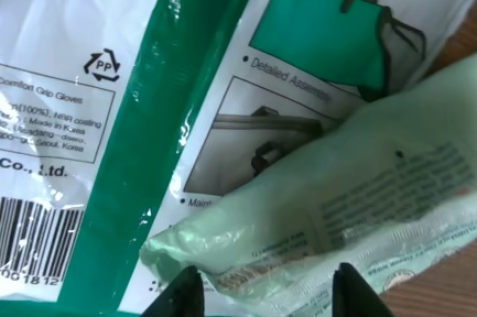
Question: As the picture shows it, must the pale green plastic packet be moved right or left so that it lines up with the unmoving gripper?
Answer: Left

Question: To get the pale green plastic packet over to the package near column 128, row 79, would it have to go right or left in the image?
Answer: Left

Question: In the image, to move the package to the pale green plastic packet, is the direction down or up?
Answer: Down

